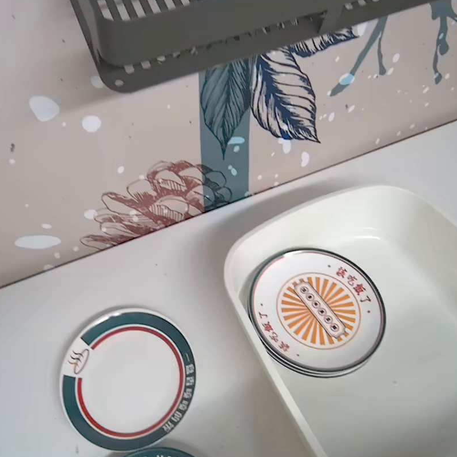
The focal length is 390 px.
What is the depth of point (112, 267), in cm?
61.9
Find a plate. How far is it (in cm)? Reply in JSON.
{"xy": [128, 366], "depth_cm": 52.6}
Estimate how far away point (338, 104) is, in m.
0.636
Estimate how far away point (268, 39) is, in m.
0.329
